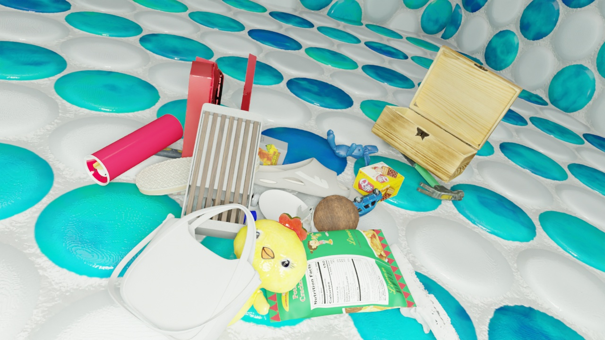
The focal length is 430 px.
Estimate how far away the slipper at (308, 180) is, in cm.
104.9
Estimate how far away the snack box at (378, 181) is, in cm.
115.3
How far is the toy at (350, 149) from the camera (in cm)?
126.0
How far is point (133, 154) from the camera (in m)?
0.916
